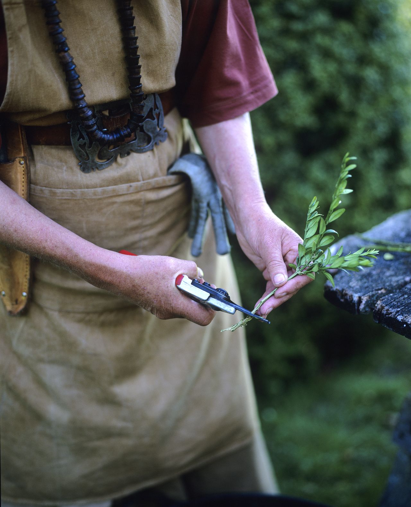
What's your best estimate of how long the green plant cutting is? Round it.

23 cm

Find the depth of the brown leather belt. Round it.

77 cm

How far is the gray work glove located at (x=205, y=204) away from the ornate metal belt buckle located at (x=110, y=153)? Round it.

14 cm

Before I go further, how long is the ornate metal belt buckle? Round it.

11 cm

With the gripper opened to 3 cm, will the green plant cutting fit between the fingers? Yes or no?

No

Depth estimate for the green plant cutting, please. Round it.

71 cm

